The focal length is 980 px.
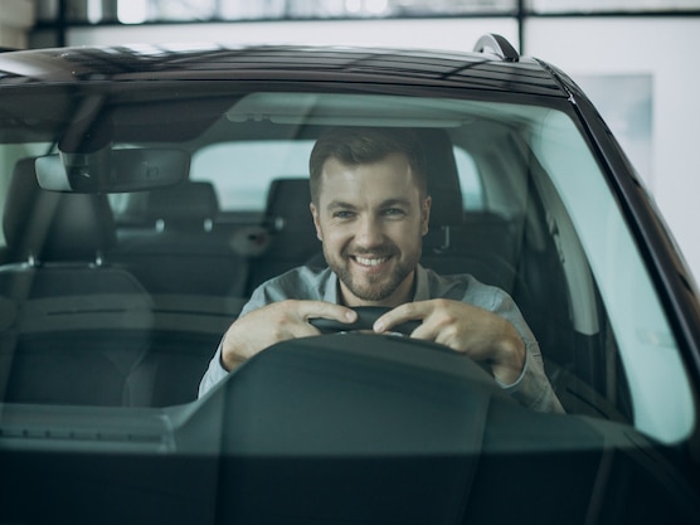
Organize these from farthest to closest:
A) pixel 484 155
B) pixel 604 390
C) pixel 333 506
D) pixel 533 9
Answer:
1. pixel 533 9
2. pixel 484 155
3. pixel 604 390
4. pixel 333 506

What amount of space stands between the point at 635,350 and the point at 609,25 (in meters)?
6.48

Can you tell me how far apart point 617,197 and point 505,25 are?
6235mm

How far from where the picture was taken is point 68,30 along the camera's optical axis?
23.8ft

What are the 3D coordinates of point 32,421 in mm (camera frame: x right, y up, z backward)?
(-384, -192, -1178)

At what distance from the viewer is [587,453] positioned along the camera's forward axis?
1.10m

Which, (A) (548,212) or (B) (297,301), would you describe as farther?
(A) (548,212)

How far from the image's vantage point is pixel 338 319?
1.22 meters

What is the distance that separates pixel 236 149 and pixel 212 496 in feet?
11.5

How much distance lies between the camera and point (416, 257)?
51.8 inches

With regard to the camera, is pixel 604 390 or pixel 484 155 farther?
pixel 484 155

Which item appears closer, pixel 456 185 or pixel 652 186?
pixel 456 185

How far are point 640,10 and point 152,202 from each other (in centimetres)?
531

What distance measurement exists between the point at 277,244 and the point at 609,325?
2.98 ft

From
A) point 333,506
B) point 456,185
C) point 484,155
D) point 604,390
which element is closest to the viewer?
point 333,506

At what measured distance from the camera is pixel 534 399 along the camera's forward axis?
4.01ft

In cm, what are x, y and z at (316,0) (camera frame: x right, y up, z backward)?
(-25, 193, -718)

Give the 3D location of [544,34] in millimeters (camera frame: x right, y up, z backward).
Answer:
(1427, 1672, -7183)

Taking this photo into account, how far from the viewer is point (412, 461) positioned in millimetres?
1080

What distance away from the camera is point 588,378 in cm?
128

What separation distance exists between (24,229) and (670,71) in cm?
643

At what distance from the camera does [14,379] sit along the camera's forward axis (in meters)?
1.31

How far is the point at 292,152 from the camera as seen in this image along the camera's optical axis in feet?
5.90
